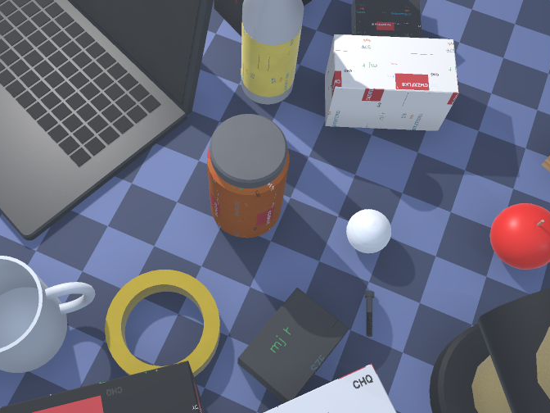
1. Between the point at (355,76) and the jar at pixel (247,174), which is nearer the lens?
the jar at pixel (247,174)
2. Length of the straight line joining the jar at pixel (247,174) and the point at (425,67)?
approximately 23.8 cm
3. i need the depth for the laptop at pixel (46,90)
approximately 70.9 cm
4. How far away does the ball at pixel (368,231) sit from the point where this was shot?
approximately 63.5 cm
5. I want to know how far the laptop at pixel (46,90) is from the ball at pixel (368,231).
approximately 37.6 cm
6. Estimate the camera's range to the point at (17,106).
approximately 70.1 cm
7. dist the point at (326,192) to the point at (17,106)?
approximately 34.2 cm
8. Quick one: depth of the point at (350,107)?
approximately 68.9 cm
